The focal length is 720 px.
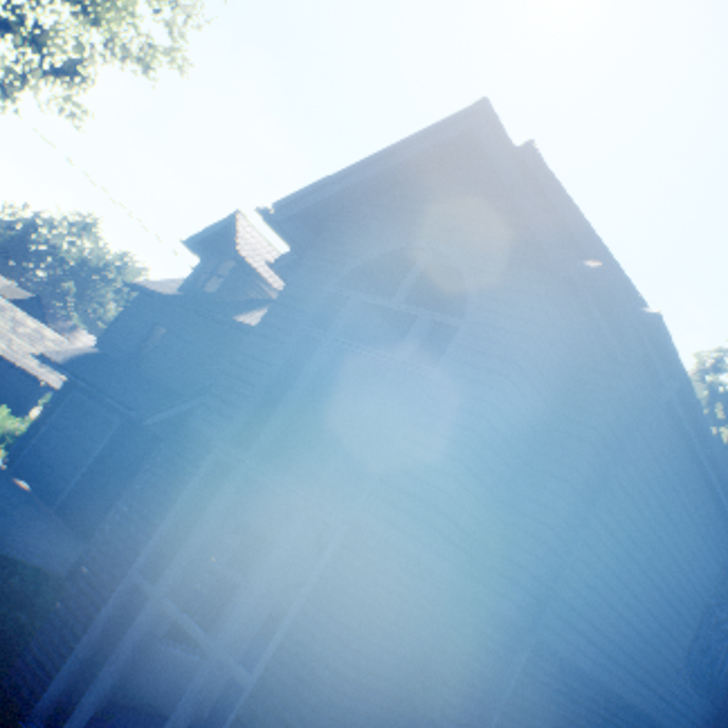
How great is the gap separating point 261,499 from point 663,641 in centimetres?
648

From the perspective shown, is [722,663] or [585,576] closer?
[585,576]

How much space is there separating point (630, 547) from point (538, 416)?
261 centimetres

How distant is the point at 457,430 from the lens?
7296 mm

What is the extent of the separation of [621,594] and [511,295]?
4341 millimetres

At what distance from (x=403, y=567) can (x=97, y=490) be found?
15794mm

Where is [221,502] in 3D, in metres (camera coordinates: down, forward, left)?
(1.56, 8.62, 1.59)

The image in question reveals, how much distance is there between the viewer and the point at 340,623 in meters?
6.90

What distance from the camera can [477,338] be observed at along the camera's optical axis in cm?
779

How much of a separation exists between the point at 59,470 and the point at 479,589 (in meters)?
17.9

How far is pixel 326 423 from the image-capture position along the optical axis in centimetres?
1195

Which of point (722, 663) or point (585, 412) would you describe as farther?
point (722, 663)

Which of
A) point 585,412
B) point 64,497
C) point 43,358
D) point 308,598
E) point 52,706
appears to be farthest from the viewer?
point 43,358

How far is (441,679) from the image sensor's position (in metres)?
7.29

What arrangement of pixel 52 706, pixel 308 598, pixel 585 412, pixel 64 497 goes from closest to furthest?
pixel 308 598
pixel 585 412
pixel 52 706
pixel 64 497

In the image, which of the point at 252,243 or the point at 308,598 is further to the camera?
the point at 252,243

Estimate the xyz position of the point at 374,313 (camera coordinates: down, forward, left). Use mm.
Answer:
(-872, 12047, -221)

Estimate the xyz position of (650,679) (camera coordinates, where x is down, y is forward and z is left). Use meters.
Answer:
(4.71, 10.75, -4.34)

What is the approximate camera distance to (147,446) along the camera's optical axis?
20.6 meters

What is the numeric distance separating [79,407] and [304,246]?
15.5m

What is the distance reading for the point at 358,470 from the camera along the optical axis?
501 inches

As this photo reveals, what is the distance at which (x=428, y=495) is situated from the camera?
7088mm

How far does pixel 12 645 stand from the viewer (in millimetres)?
10222
